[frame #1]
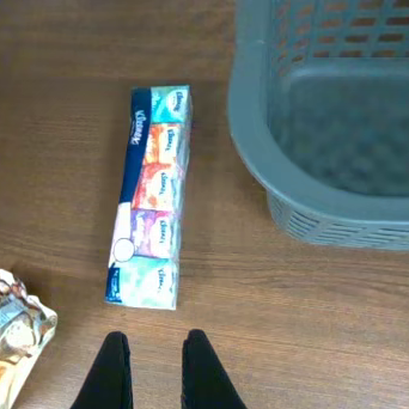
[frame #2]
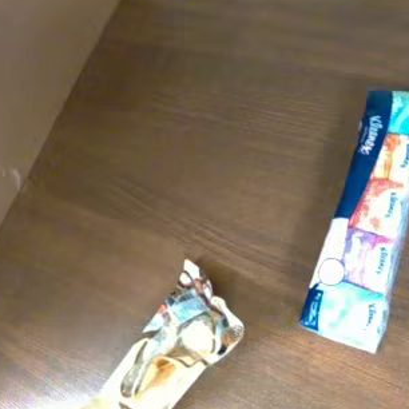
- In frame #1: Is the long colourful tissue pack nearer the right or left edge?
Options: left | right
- left
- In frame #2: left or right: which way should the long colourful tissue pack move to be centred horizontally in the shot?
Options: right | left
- left
